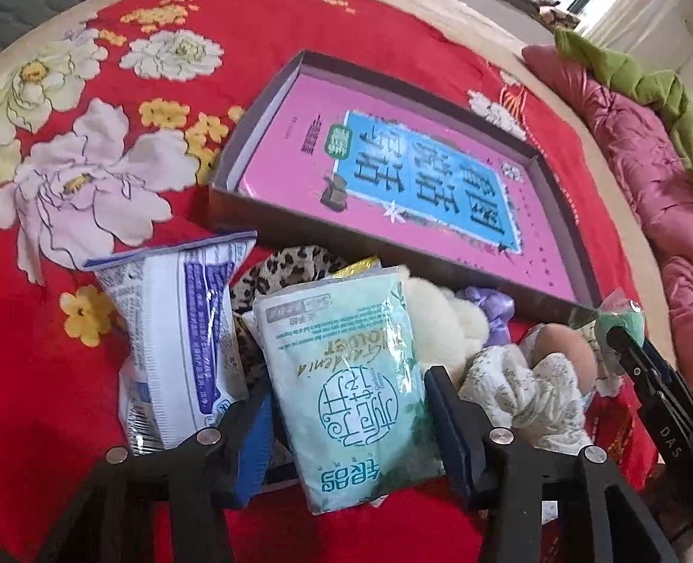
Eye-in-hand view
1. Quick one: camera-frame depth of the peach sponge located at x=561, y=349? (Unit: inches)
6.2in.
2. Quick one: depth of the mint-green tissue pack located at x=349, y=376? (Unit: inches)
3.9in.
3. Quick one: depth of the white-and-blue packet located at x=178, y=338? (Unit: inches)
4.0in.
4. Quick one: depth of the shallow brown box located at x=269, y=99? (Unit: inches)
8.6in.
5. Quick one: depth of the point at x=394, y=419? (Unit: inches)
3.8in.
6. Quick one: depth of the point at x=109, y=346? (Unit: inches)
4.7in.
